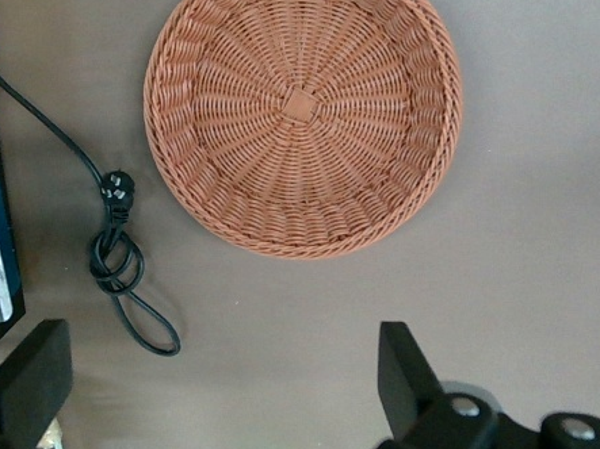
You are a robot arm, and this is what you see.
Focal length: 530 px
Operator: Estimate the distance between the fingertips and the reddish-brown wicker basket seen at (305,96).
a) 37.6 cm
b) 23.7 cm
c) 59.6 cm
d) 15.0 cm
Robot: a
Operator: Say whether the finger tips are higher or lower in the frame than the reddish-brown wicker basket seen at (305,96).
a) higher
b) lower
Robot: b
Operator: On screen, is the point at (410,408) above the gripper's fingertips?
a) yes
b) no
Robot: b
